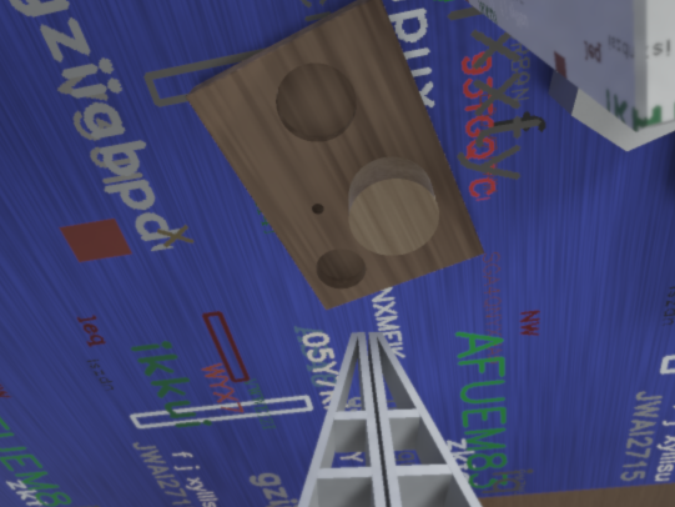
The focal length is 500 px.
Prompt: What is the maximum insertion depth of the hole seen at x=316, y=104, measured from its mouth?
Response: 0.5 centimeters

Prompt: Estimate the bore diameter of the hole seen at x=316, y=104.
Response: 2.5 centimeters

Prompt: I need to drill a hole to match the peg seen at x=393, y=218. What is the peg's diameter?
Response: 2.8 centimeters

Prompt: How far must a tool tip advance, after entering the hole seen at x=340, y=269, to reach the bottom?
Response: 0.6 centimeters

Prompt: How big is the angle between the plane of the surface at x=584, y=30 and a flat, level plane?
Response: 90°

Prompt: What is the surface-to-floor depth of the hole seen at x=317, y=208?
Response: 0.4 centimeters

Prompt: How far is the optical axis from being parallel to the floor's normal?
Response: 35°

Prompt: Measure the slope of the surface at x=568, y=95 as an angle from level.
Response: 90°

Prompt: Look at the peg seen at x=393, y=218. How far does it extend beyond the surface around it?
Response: 1.6 centimeters

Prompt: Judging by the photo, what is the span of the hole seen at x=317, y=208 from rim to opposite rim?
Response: 0.4 centimeters

